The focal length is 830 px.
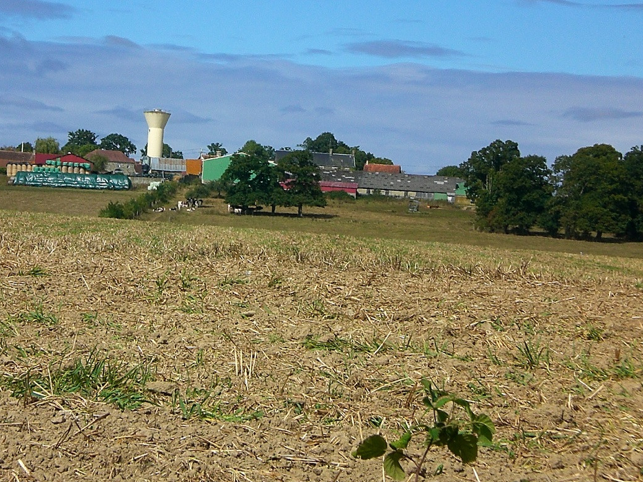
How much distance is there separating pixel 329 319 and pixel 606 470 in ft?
13.5

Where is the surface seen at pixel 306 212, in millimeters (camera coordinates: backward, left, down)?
(-70678, 1291, -2464)

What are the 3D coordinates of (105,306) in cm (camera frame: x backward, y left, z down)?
(-917, 242, 74)

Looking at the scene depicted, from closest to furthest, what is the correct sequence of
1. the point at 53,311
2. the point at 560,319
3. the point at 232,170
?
the point at 53,311
the point at 560,319
the point at 232,170

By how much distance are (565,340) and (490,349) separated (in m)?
1.36

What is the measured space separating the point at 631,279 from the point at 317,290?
10495 millimetres

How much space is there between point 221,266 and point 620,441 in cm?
800

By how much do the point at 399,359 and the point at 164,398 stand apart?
7.84 feet

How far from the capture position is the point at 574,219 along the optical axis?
67.2 m

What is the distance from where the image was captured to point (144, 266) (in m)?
12.1

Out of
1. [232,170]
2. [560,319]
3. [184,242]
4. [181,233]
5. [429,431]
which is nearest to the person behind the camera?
[429,431]

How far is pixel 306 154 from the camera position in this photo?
72452mm

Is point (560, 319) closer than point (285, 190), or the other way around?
point (560, 319)

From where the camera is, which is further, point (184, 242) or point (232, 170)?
point (232, 170)

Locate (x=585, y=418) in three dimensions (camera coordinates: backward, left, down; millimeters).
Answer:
(-6465, -1963, 1321)

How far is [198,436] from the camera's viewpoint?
5.37 metres

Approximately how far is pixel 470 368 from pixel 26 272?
21.3 ft

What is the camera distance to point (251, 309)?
9449 mm

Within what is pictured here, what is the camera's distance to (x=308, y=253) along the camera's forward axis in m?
16.5

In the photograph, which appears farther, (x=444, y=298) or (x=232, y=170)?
(x=232, y=170)

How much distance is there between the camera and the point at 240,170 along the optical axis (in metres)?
68.3

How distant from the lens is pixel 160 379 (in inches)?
258

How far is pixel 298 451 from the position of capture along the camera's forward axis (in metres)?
5.36
